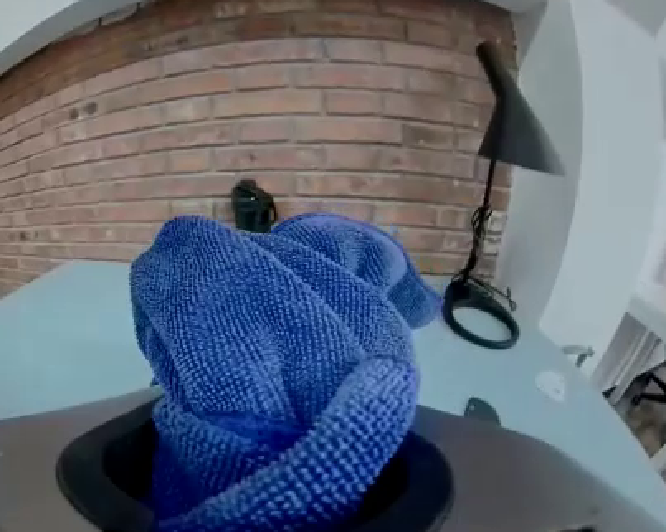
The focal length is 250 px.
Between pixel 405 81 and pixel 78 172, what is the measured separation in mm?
858

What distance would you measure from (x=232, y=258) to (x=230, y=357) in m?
0.031

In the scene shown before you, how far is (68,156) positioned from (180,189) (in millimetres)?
389

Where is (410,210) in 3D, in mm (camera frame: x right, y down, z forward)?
(181, -124, 580)

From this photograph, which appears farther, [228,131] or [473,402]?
[228,131]

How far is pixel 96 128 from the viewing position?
0.393m

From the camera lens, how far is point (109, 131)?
0.406m

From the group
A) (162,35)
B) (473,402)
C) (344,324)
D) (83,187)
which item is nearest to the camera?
(344,324)

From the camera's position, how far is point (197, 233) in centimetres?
7.3

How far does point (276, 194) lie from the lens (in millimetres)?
530

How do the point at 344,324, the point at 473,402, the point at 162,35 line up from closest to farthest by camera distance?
the point at 344,324
the point at 473,402
the point at 162,35

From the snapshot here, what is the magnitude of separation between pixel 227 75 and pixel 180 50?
0.440ft

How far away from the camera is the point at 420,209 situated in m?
0.582

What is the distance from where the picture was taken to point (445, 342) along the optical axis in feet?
1.329

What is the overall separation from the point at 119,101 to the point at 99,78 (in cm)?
10.1

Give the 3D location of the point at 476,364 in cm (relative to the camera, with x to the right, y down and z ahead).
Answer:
(22.2, 14.5, 36.3)

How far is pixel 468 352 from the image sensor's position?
387 mm

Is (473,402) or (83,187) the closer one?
(473,402)

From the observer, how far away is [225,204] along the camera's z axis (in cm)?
52.3

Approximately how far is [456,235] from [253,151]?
1.698ft

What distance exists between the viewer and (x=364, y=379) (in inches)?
2.26

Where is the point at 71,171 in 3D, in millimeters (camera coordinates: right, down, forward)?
(-700, -272, 415)
